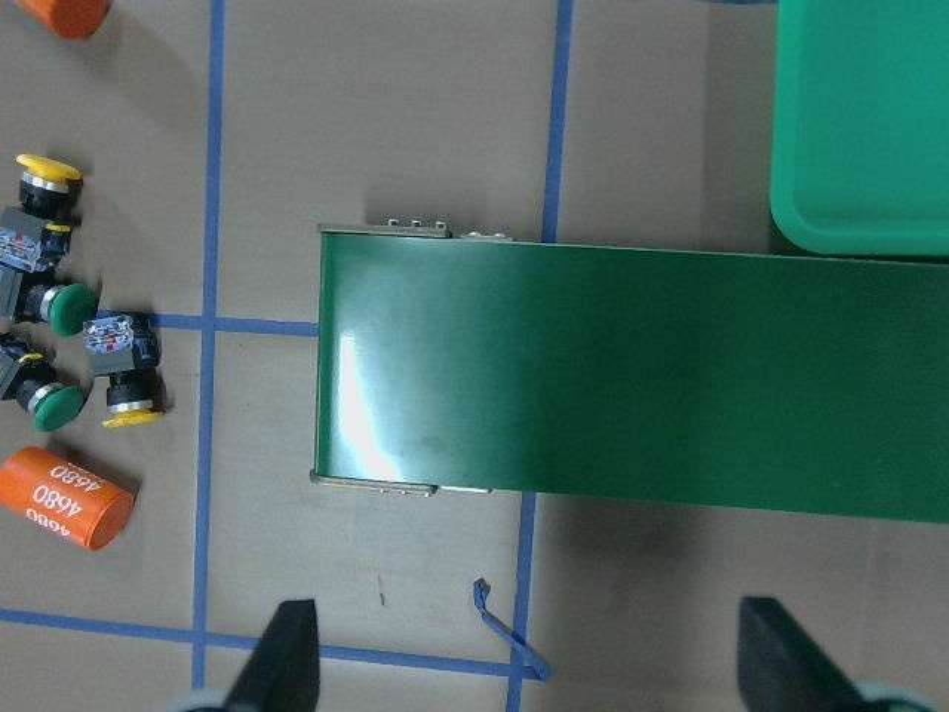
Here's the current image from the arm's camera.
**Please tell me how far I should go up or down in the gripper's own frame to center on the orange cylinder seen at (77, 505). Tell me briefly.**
The gripper should go 0.075 m down.

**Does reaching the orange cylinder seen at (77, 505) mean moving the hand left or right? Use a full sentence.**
The orange cylinder seen at (77, 505) is positioned to the gripper's left.

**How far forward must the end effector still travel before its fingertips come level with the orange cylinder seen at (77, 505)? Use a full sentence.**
The fingertips would come level with the orange cylinder seen at (77, 505) after a forward move of 0.303 m.

